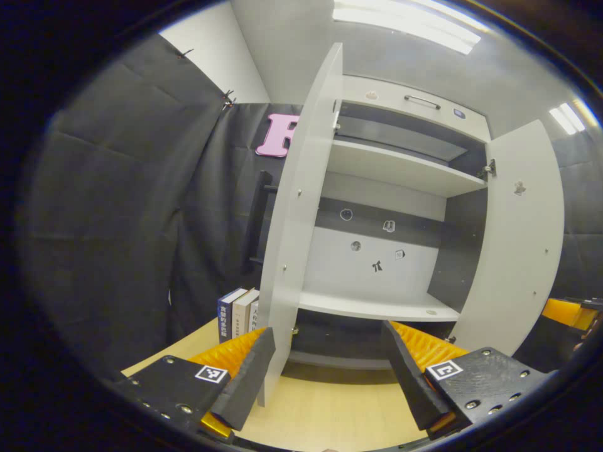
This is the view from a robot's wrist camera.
- the shoe cabinet at column 388, row 264 camera range: 66 cm
- range to point column 201, row 216: 88 cm
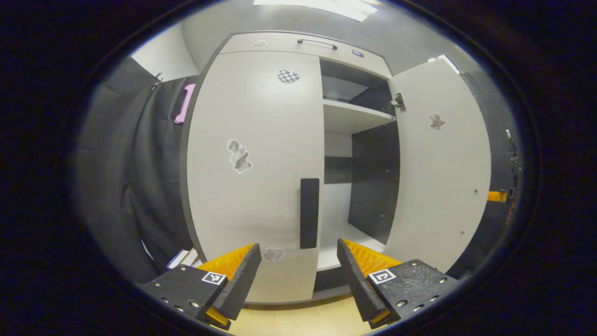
- the hinge at column 399, row 101 camera range: 30 cm
- range to point column 174, row 131: 59 cm
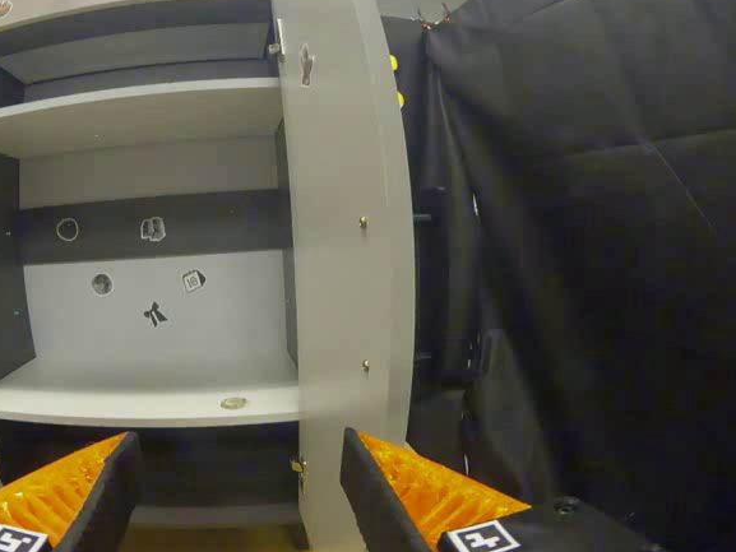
- point column 440, row 226 camera range: 110 cm
- range to the white shelf at column 116, row 115: 40 cm
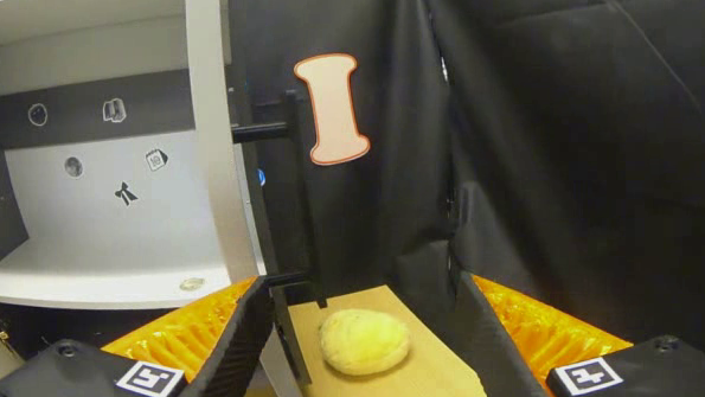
- point column 640, row 168 camera range: 53 cm
- range to point column 537, row 145: 77 cm
